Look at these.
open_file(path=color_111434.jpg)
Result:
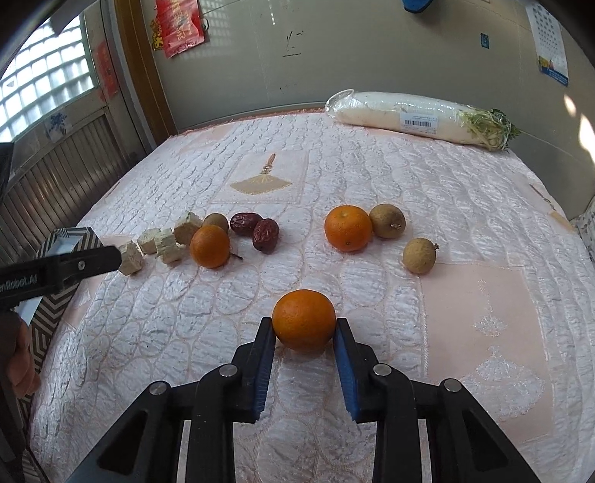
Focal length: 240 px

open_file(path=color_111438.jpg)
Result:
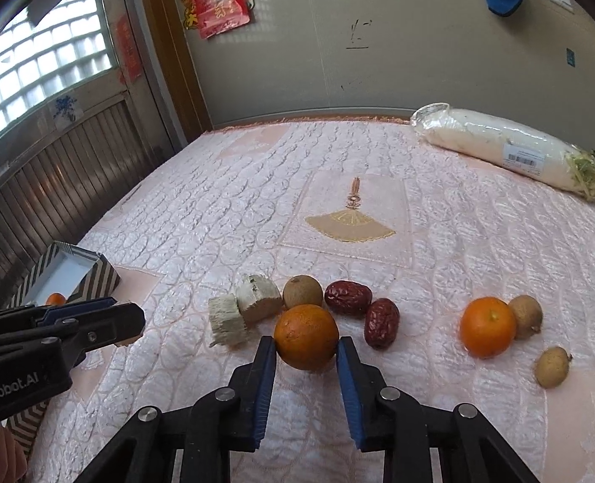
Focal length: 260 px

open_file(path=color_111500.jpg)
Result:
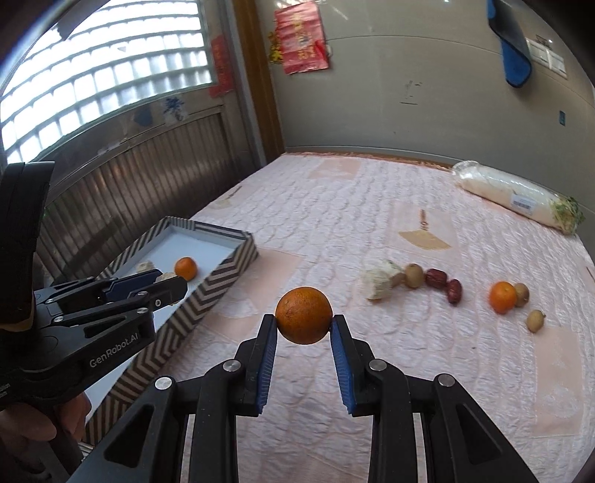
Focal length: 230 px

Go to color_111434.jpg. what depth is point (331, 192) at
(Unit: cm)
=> About 23.1 centimetres
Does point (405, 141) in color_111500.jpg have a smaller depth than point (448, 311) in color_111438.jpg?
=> No
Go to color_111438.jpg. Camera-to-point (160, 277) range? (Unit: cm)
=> About 20.7 centimetres
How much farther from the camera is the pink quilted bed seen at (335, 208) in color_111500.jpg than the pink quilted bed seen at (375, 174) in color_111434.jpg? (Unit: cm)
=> 11.6 centimetres
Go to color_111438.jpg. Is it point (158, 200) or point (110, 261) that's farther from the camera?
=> Point (158, 200)
